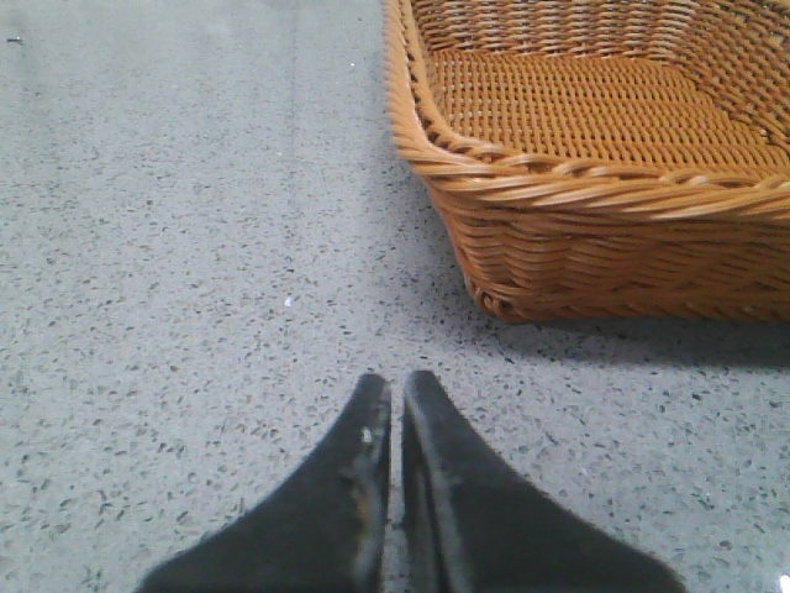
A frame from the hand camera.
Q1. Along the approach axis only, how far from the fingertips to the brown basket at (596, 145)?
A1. 0.216 meters or so.

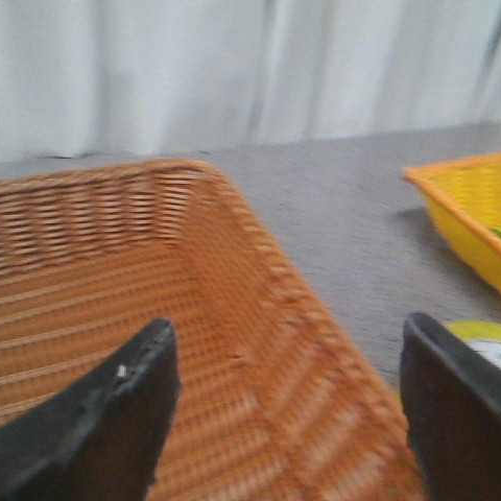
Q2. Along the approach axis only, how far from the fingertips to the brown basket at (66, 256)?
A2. 0.251 meters or so.

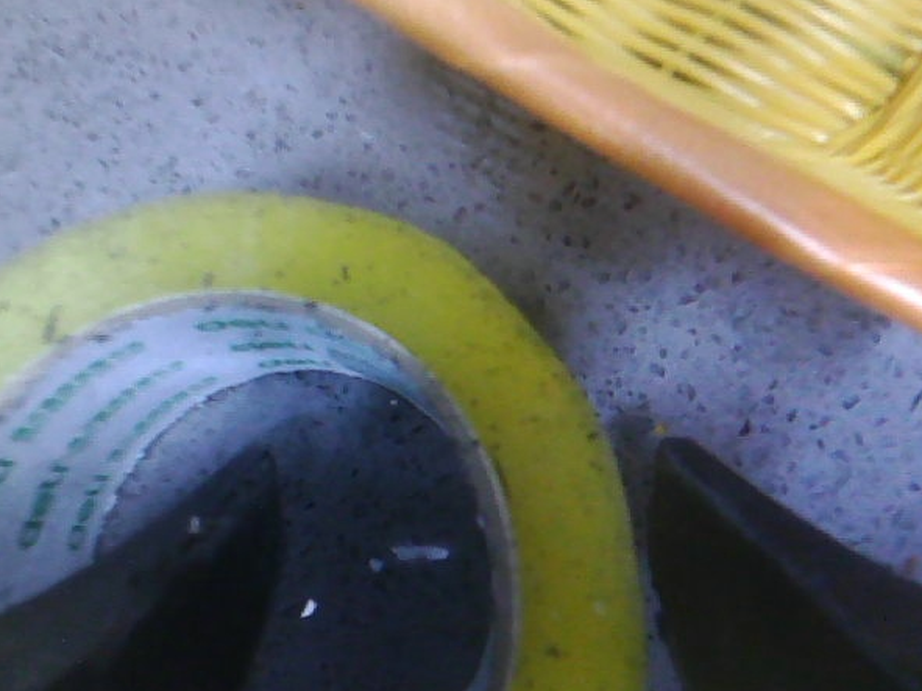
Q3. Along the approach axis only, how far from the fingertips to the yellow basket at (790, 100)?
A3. 0.052 meters or so.

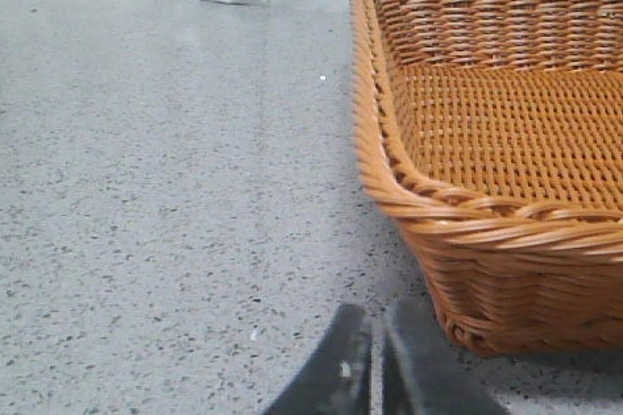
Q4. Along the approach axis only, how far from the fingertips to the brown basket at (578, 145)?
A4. 0.240 meters or so.

